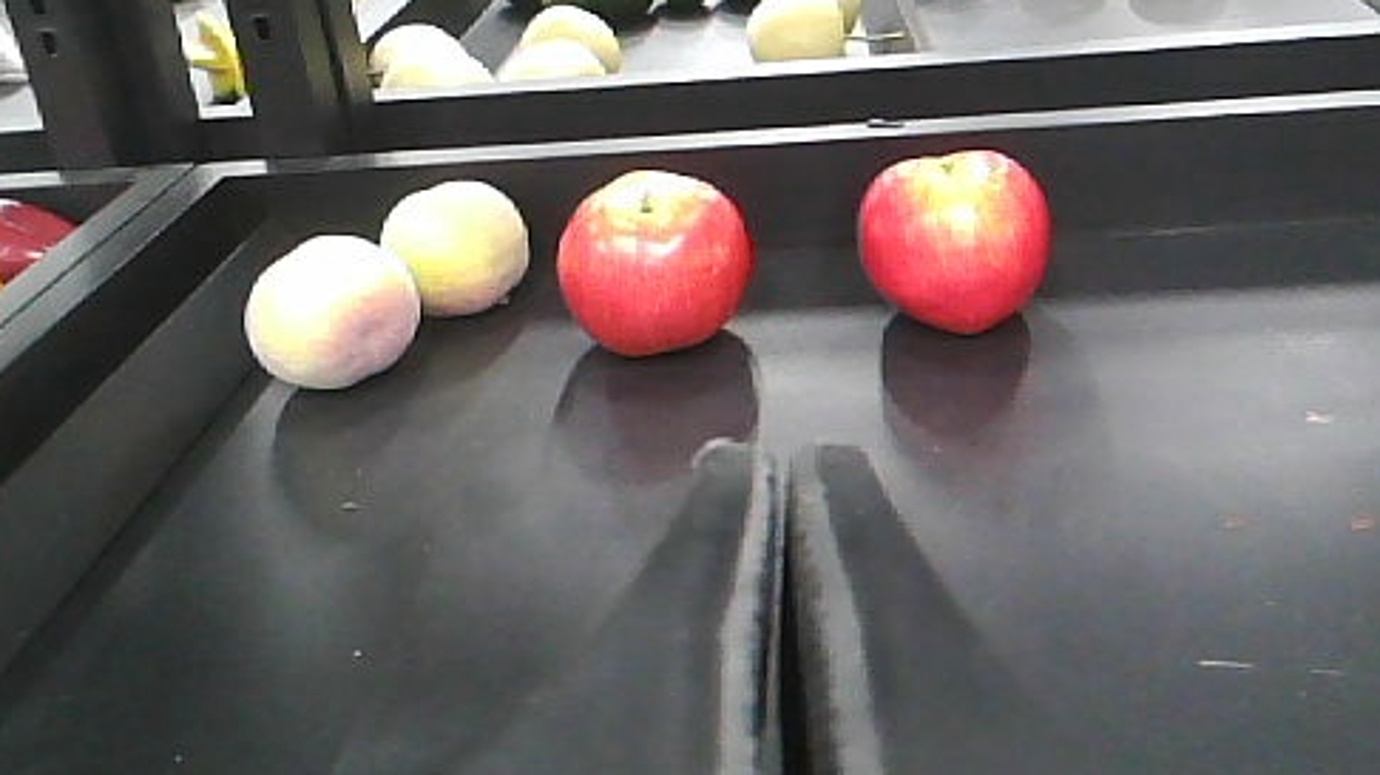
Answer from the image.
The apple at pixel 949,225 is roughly 96 millimeters across.
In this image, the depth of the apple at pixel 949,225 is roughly 693 millimeters.
